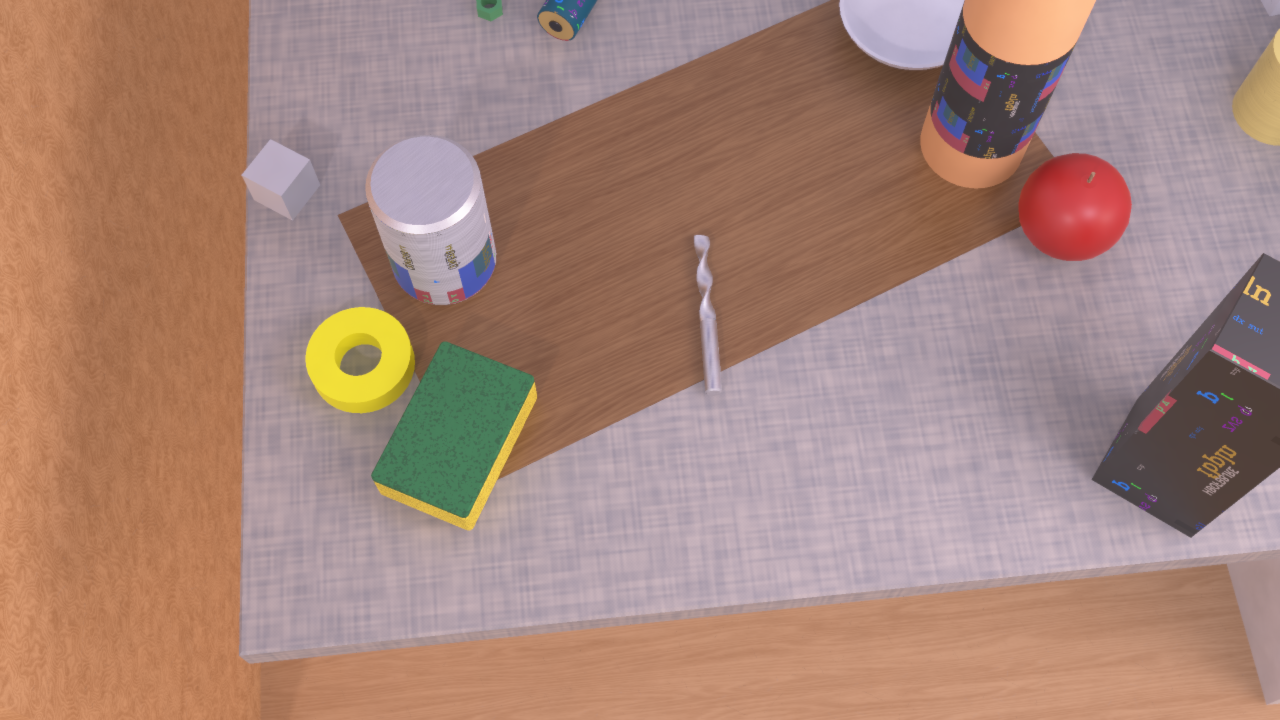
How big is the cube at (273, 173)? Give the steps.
True size ≈ 4.5 cm
Edges: (255, 159), (307, 199)
Apparent size = √((307 - 255)² + (199 - 159)²) = 66 px
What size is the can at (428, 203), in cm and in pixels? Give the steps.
True size ≈ 12.1 cm
Edges: (407, 138), (461, 300)
Apparent size = √((461 - 407)² + (300 - 138)²) = 171 px
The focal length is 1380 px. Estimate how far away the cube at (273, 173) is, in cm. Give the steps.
Depth = focal length × true size / apparent size = 1380 × 4.5 / 66 = 94.1 cm
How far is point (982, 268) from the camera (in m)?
0.980
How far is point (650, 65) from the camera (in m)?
1.051
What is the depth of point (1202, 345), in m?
0.763
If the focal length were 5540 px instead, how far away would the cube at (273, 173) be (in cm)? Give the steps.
Depth = focal length × true size / apparent size = 5540 × 4.5 / 66 = 377.7 cm
